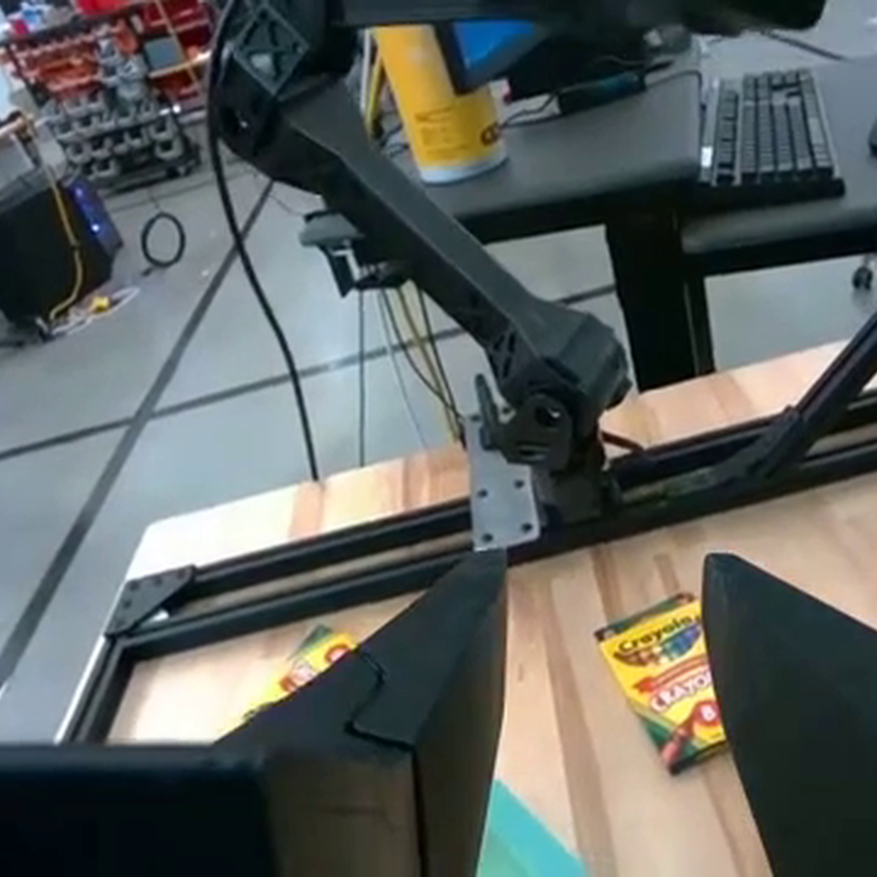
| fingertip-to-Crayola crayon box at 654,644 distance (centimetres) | 40.4 |
